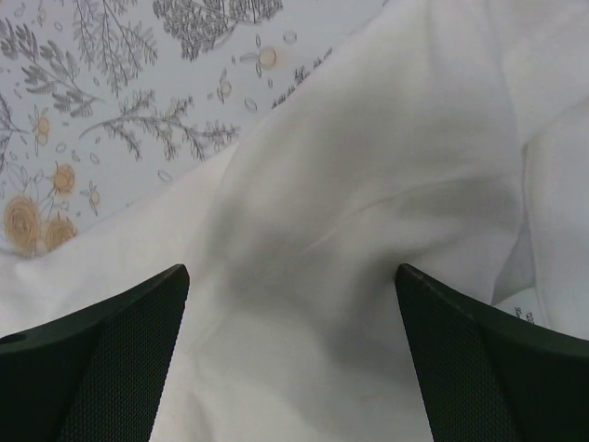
> Less than 3.5 inches from the camera: is that where point column 143, row 96 is?
No.
> From where the camera stands, is point column 229, row 57 or point column 541, row 54 closer?
Point column 541, row 54 sits closer.
> Distance of point column 106, row 432 from the lens?
Estimated at 3.4 inches.
> the depth at point column 112, row 190?
Somewhere near 8.4 inches.
> Tell me the distance from the viewpoint to point column 314, row 100.
The depth is 6.2 inches.
